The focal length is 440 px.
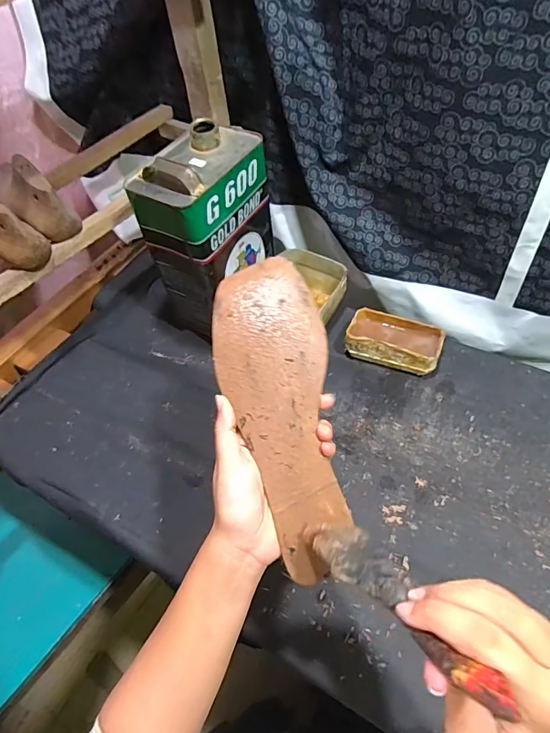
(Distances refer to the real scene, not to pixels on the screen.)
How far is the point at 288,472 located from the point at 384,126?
583 millimetres

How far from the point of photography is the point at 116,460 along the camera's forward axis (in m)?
0.56

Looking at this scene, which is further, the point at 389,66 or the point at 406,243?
the point at 406,243

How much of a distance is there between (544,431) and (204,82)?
73.8 centimetres

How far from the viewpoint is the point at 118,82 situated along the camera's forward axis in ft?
2.80

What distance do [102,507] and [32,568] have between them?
0.39 m

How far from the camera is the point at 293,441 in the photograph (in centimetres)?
32.5

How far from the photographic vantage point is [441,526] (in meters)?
0.48

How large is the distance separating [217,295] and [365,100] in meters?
0.48

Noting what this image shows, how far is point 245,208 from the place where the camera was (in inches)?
23.09

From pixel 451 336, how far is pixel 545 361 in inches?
6.53

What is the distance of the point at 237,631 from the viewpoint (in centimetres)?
32.3

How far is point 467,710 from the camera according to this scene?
205mm

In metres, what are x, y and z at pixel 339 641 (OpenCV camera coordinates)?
(0.062, 0.265, 0.414)

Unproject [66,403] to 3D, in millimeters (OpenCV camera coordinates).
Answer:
(-293, 53, 619)

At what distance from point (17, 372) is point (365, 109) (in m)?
0.67

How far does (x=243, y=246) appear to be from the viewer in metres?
0.63

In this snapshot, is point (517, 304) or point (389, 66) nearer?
point (389, 66)

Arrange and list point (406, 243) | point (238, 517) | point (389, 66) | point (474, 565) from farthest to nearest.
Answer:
point (406, 243) → point (389, 66) → point (474, 565) → point (238, 517)

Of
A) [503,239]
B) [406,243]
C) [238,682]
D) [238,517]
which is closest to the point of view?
[238,517]

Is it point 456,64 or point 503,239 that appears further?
point 503,239

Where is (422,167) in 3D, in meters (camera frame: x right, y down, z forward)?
(0.221, -0.298, 0.664)

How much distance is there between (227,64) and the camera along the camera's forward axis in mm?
745
